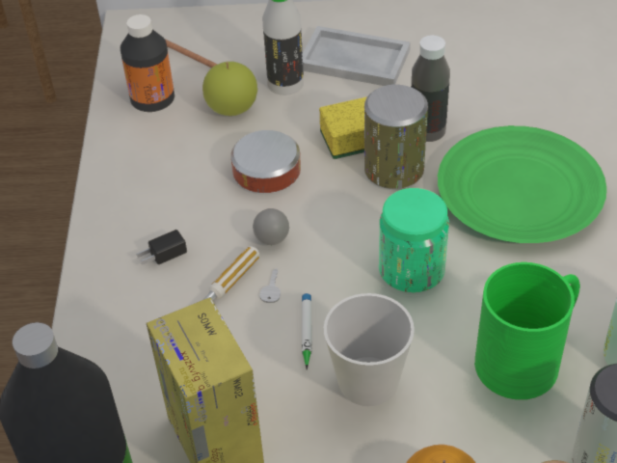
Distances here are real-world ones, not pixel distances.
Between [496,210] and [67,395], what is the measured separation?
642 mm

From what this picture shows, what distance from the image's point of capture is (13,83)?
9.604 ft

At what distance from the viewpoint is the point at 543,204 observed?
1306 millimetres

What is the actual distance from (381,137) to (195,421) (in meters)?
0.447

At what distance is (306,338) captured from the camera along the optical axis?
117.5 cm

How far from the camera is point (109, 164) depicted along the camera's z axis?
138.6 cm

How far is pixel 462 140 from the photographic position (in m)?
1.364

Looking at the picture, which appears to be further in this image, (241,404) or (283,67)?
(283,67)

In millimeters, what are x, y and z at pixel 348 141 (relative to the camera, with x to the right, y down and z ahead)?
(50, -112, 1361)

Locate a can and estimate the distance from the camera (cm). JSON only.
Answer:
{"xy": [395, 136], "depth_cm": 126.9}

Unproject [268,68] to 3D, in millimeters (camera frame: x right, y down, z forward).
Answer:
(-53, -214, 1447)

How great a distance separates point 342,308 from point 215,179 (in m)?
0.326

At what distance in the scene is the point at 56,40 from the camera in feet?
9.999

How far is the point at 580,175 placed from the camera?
132.7 centimetres

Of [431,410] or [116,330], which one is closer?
[431,410]

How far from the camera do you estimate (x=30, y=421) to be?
828mm

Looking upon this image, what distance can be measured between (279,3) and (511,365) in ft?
1.834

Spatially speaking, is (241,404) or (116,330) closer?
(241,404)

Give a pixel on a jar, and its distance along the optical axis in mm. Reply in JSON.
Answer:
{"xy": [413, 240], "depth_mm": 1161}
